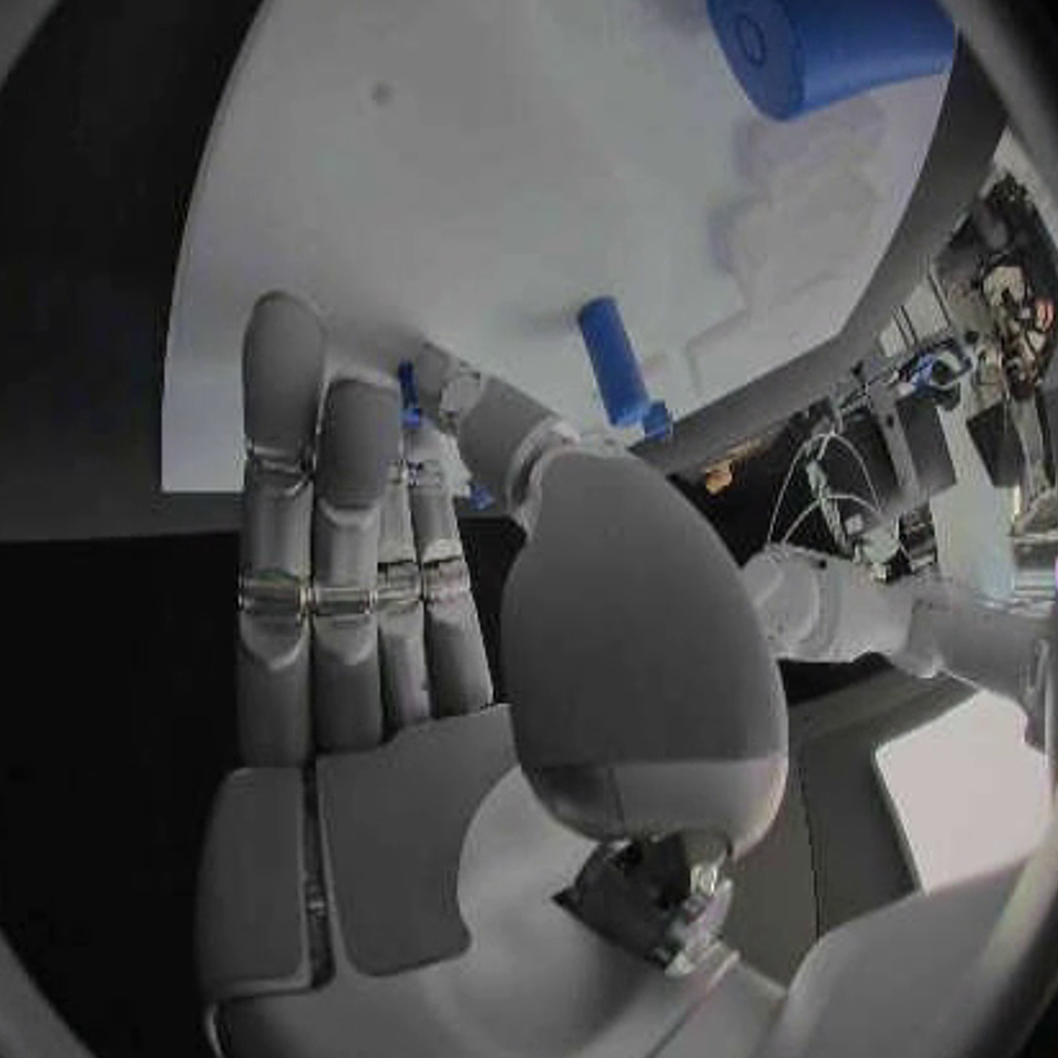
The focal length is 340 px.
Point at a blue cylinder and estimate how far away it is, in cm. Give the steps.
Position in the image: (615, 363)
Opposite edges: (594, 302), (633, 422)
Span in the image = √((633 - 594)² + (422 - 302)²) = 126 px
Actual span ≈ 4.0 cm
Distance from the camera = focal length · actual span / span in the image = 340 · 4.0 / 126 = 10.8 cm
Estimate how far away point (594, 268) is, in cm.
11.3
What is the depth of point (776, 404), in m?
0.402
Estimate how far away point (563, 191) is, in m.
0.081
